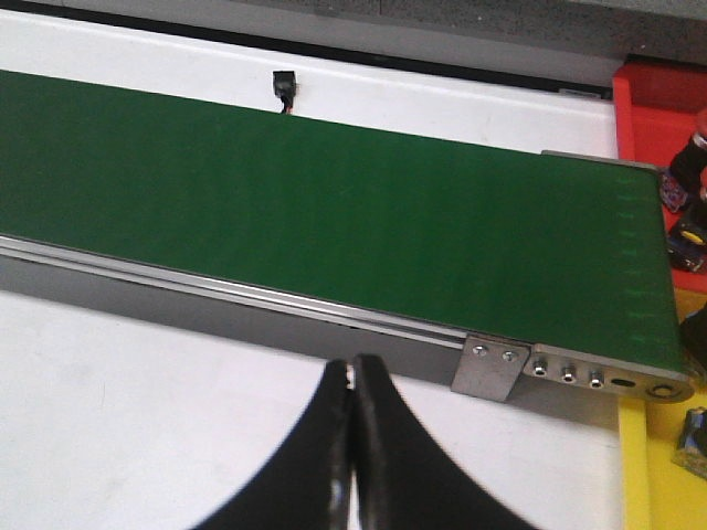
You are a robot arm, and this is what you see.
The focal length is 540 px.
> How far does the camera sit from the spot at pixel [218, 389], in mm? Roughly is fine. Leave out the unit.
345
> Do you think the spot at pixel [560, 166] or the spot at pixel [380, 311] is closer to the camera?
spot at pixel [380, 311]
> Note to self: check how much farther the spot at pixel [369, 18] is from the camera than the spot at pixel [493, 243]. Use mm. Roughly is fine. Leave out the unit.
187
